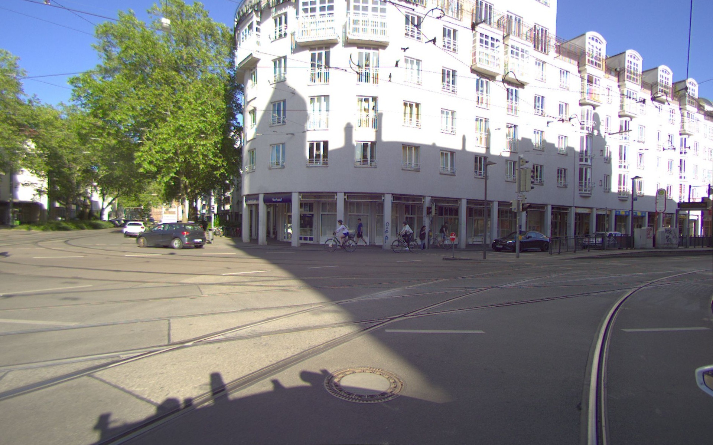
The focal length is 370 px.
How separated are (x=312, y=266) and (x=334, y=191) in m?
13.5

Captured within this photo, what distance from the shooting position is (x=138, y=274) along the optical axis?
7351mm

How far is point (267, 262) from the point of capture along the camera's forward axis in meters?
10.6

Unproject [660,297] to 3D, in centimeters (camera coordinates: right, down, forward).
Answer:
(582, 134, 706)

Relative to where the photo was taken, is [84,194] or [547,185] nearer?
[547,185]

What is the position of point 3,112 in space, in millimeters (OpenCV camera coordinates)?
(-33598, -10199, 34557)

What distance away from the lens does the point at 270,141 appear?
81.0ft

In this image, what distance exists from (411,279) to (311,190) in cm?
1618

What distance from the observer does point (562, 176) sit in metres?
32.6

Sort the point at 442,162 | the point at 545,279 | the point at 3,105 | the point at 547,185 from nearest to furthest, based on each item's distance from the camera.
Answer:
the point at 545,279
the point at 442,162
the point at 547,185
the point at 3,105

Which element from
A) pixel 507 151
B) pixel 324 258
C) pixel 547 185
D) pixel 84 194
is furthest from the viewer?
pixel 84 194

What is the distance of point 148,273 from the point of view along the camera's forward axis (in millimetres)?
7578

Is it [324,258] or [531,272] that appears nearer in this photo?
[531,272]

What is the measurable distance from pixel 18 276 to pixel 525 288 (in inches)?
381

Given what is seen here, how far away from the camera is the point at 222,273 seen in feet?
26.4

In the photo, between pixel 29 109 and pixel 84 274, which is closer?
pixel 84 274

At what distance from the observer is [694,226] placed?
45.8 meters

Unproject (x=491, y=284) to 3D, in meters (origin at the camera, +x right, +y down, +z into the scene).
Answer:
(2.81, 1.21, 7.72)

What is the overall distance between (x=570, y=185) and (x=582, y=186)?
344 cm

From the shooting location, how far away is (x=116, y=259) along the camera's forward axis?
33.7 ft

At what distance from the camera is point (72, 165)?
2221 inches

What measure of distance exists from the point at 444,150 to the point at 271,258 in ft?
56.2

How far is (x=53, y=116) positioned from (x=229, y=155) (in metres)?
23.8
